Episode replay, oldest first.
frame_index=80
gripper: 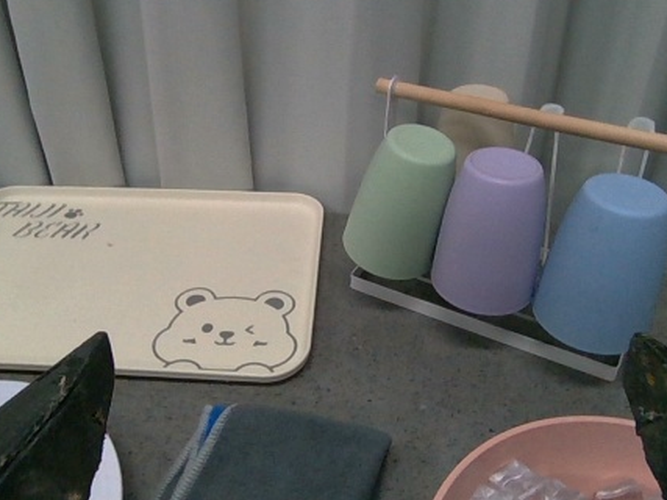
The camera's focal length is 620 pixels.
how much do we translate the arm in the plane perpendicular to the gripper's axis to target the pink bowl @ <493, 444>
Right 83 millimetres and down 181 millimetres.

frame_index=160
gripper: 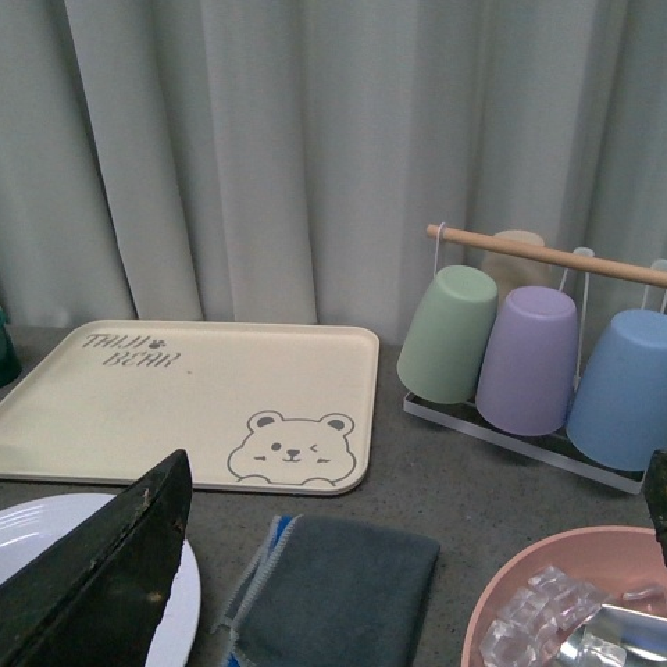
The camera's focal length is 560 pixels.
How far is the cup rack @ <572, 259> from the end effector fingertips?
427 millimetres.

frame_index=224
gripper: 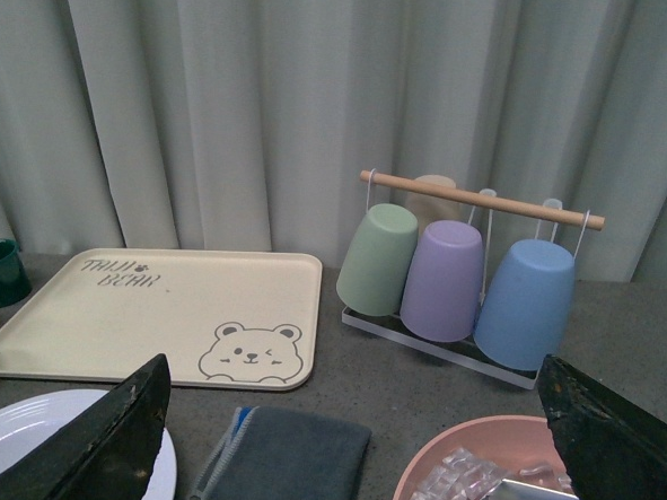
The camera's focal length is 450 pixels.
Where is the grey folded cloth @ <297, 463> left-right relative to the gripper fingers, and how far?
Left 18 millimetres.

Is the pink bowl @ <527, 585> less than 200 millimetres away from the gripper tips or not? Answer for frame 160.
No.

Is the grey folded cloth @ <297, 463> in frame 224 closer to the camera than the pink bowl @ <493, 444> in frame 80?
No.

